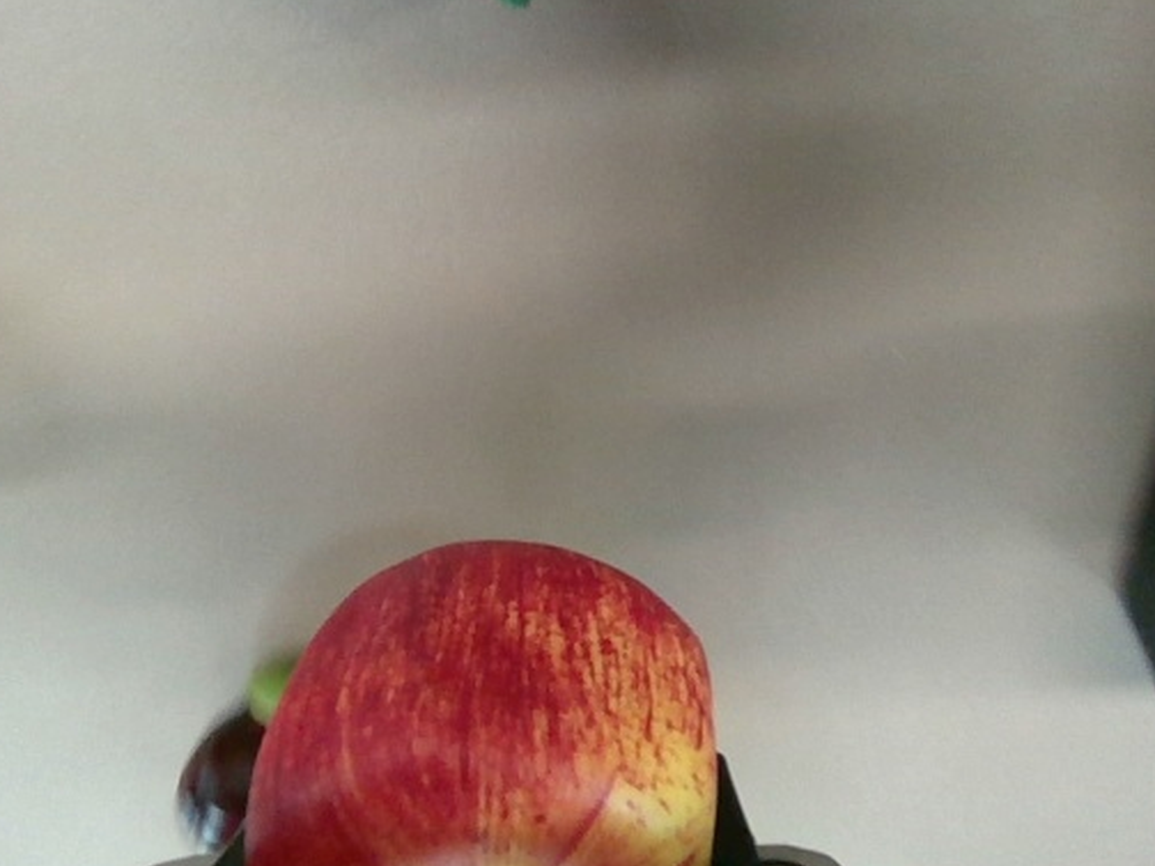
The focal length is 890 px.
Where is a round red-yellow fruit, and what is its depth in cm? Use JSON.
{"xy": [487, 784], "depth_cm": 10.5}
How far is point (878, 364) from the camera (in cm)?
21.8
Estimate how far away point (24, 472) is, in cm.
25.3
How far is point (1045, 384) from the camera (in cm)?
22.0
